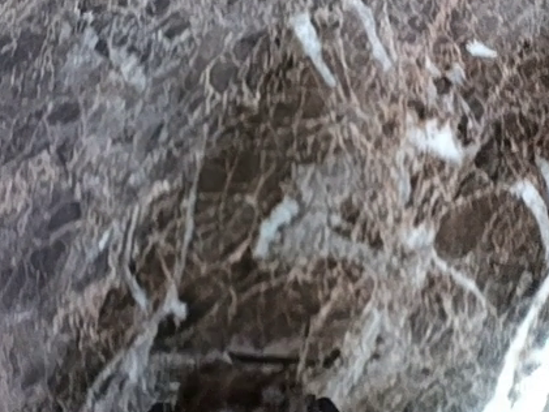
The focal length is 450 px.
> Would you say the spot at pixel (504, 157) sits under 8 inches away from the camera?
Yes
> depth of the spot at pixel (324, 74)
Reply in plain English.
Relative to the camera, the spot at pixel (324, 74) sits at a depth of 4.4 inches.
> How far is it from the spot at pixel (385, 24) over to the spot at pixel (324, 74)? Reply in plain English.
A straight line from the spot at pixel (385, 24) to the spot at pixel (324, 74) would be 0.9 inches long.
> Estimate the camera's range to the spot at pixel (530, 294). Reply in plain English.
In camera coordinates, the spot at pixel (530, 294) has a depth of 4.0 inches.
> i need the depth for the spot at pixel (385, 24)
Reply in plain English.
The spot at pixel (385, 24) sits 4.5 inches from the camera.
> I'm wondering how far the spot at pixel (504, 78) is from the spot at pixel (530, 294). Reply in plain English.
The distance separating the spot at pixel (530, 294) and the spot at pixel (504, 78) is roughly 2.3 inches.
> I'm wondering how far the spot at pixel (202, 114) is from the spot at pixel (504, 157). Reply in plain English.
Measured point to point, the spot at pixel (504, 157) and the spot at pixel (202, 114) are 3.1 inches apart.
